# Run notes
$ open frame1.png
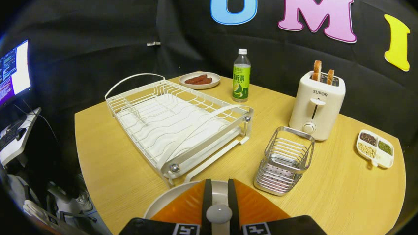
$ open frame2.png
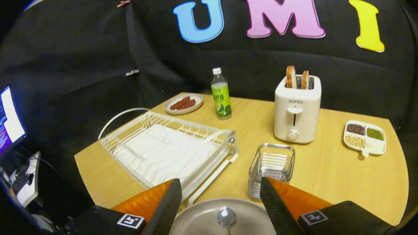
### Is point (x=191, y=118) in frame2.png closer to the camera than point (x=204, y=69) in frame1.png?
yes

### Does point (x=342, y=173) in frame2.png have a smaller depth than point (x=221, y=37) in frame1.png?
yes

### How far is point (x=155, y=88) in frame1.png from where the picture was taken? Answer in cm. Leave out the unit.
63.0

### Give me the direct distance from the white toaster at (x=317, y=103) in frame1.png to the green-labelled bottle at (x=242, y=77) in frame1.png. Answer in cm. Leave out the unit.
26.8

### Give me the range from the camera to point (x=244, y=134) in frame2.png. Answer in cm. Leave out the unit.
49.1

